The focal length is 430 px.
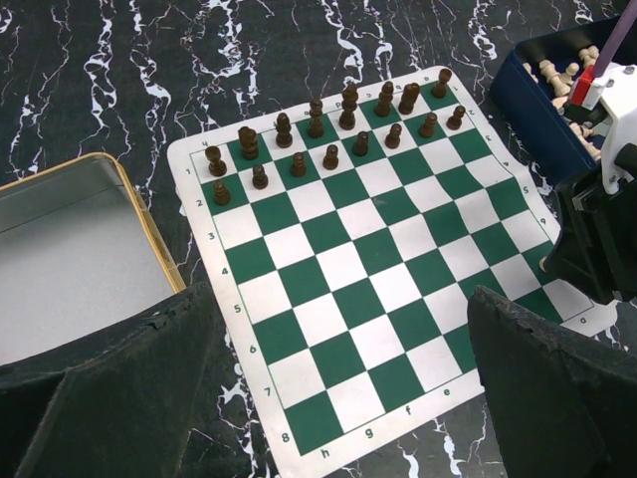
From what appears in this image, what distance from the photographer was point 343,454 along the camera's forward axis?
12.97 inches

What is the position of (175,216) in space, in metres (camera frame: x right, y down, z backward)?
(-0.132, -0.021, -0.409)

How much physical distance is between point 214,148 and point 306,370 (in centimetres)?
21.5

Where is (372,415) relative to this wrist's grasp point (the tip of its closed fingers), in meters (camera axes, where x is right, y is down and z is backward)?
(0.036, 0.123, -0.192)

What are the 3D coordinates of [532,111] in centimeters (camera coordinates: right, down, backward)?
(22.3, -13.3, -43.1)

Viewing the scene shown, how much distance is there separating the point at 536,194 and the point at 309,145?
0.24 metres

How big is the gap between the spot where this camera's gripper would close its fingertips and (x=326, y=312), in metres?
0.23

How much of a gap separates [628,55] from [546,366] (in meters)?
0.58

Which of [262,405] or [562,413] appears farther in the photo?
[262,405]

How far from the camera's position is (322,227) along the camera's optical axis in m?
0.41

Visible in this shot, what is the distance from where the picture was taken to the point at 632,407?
0.06 meters

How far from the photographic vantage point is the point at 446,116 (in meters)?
0.47

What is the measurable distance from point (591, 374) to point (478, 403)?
310mm

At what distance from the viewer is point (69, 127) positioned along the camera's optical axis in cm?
44.4

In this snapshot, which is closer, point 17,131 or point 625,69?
point 625,69

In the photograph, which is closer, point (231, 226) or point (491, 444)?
point (491, 444)

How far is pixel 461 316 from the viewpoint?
37.6 cm

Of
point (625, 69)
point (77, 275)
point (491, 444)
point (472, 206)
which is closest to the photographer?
point (625, 69)

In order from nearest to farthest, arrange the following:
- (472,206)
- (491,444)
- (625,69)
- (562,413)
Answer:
(562,413), (625,69), (491,444), (472,206)

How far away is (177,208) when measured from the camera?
0.41m

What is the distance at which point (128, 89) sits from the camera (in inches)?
18.41

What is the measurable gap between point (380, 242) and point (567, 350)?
12.53 inches

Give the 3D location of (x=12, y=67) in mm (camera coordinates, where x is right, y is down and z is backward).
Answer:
(-322, -181, -472)

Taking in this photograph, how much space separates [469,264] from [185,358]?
0.33 meters

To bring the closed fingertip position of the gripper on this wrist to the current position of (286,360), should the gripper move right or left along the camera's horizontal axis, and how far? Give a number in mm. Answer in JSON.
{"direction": "left", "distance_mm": 34}

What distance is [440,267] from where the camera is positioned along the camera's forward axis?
1.294ft

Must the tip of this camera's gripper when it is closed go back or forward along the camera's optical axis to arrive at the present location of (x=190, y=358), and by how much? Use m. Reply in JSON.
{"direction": "back", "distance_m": 0.020}
